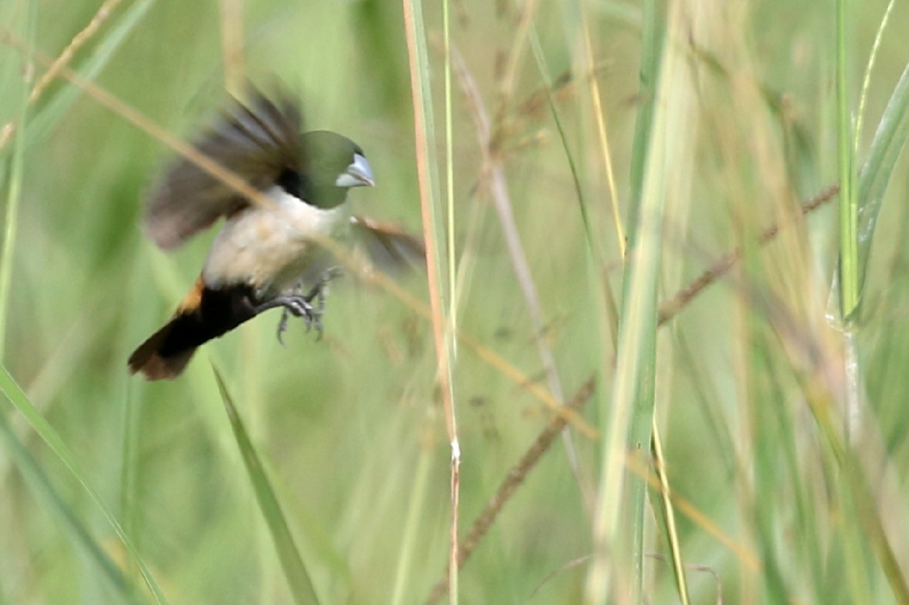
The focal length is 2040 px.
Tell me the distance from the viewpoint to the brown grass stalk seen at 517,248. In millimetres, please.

643 millimetres.

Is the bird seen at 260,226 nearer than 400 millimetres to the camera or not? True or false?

False.

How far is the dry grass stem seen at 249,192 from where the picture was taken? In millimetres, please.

520 millimetres.

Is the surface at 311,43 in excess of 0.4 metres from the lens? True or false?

True.

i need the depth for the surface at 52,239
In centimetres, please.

86.3 centimetres.

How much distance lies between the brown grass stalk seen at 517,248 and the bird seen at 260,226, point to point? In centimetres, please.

8.1 centimetres.

